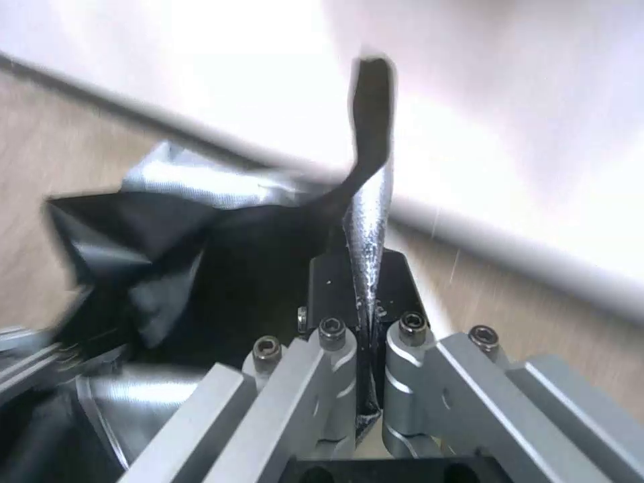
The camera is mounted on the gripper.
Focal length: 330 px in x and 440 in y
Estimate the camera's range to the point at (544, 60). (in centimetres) Roughly 33.6cm
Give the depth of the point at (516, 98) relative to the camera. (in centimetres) Roughly 37.0cm
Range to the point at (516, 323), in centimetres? Roughly 50.0cm
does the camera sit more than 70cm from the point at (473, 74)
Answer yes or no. No
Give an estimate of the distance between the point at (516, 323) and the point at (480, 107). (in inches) Roughly 10.4in
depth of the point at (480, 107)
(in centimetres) Roughly 39.7cm
